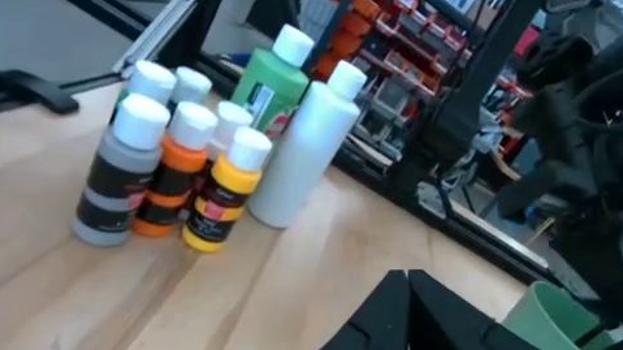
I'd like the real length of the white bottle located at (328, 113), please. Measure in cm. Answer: 16.3cm
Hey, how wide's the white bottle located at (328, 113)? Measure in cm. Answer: 4.6cm
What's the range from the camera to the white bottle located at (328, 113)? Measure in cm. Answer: 35.4cm
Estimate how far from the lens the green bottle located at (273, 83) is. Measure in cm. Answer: 33.3cm
